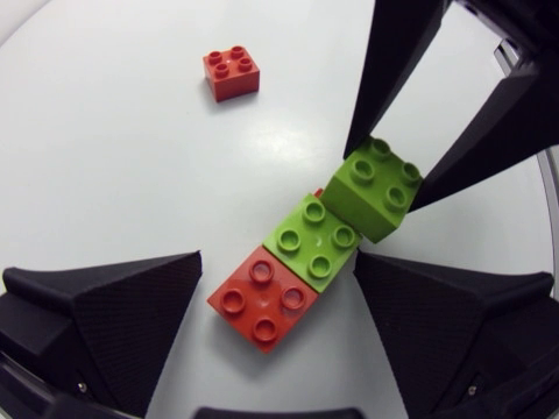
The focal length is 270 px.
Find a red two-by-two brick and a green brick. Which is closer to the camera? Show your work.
Red two-by-two brick: at (233, 73), depth ≈ 15.6 cm
Green brick: at (313, 242), depth ≈ 10.4 cm
Comparison: 10.4 < 15.6
Closer: green brick
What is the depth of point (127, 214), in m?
0.131
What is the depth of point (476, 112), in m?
0.198
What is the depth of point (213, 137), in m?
0.155
